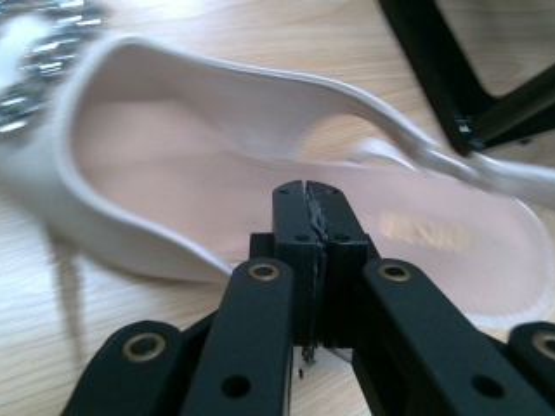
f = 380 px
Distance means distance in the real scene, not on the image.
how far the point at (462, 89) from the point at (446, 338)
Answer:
0.219m
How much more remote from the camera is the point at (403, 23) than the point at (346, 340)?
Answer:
0.157m
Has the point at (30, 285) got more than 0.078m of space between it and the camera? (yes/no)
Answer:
Yes
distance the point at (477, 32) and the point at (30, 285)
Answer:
0.323m
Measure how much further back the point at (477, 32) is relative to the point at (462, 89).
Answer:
0.048m
